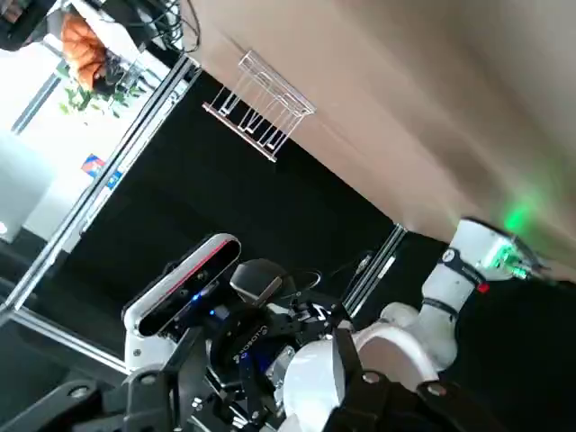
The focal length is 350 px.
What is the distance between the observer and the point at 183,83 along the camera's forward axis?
4.663 feet

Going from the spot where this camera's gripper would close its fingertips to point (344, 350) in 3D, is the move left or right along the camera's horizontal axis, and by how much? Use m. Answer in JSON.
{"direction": "right", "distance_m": 0.028}

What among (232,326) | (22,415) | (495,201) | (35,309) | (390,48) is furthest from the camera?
(35,309)

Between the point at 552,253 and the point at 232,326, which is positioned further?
the point at 552,253

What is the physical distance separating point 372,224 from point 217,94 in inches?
35.03

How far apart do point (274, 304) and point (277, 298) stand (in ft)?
0.079

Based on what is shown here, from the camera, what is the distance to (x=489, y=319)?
98.4 cm

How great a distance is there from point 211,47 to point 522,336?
46.34 inches

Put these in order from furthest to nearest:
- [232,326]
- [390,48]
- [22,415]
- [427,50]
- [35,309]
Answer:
[35,309] → [390,48] → [427,50] → [232,326] → [22,415]

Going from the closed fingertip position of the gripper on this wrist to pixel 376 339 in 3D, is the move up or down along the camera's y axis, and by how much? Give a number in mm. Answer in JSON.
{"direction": "down", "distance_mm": 25}

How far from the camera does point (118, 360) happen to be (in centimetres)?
137.9

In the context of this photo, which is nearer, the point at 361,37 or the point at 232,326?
the point at 232,326

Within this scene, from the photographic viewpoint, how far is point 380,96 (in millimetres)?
674

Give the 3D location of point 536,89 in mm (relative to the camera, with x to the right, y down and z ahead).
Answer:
(298, -154, 417)

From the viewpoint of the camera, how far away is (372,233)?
163.0cm

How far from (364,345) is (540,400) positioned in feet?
2.792

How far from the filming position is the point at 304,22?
0.611 m

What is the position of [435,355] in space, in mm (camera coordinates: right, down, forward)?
(355, 335, 843)

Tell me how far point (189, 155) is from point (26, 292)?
0.814 metres

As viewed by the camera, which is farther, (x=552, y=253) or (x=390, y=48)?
(x=552, y=253)

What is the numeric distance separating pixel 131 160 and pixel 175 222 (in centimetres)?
30.8

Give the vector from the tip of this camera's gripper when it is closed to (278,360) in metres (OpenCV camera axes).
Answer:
(0.001, 0.049, 0.097)

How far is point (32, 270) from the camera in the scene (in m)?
1.333

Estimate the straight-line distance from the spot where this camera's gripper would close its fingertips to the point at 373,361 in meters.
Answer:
0.097

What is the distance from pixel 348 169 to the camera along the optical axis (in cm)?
130.3

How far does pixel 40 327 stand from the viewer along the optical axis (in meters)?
1.305

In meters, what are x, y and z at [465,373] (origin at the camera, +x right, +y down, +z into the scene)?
(0.493, 0.435, 0.965)
